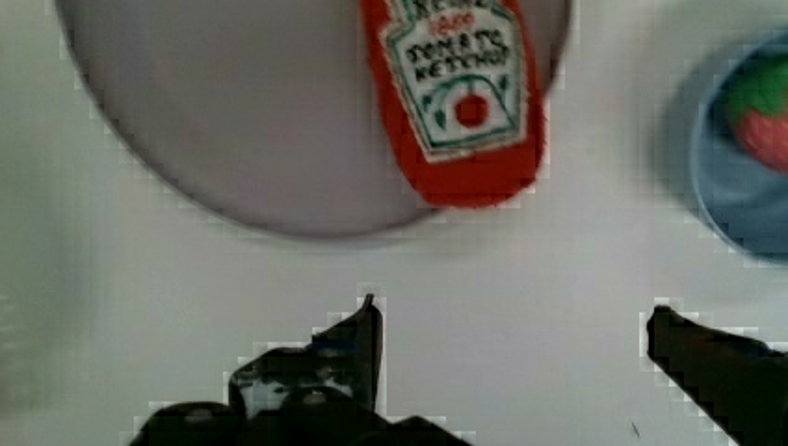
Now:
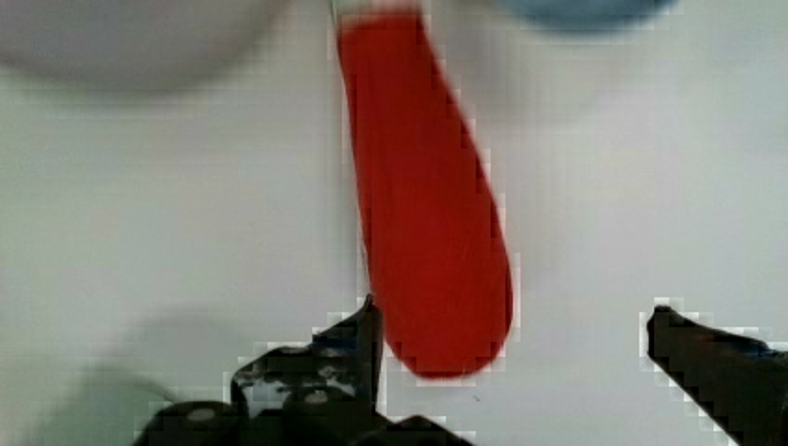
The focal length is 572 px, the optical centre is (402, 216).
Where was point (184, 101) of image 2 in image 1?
out of view
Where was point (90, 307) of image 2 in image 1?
out of view
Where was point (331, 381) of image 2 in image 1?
on the gripper
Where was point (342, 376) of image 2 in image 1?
on the gripper
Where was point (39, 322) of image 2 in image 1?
out of view
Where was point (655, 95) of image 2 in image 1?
out of view
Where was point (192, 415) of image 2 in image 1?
on the gripper
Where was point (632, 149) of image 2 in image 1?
out of view
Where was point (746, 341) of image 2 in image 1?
on the gripper
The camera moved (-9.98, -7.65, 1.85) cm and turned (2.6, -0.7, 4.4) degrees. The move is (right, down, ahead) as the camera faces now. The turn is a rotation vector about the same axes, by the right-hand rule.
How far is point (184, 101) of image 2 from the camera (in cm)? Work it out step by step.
In image 1: out of view, so can't triangulate
Depth by eye ≈ 27.8 cm
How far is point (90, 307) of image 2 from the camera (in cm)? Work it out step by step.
In image 1: out of view, so can't triangulate
Depth by eye ≈ 27.9 cm
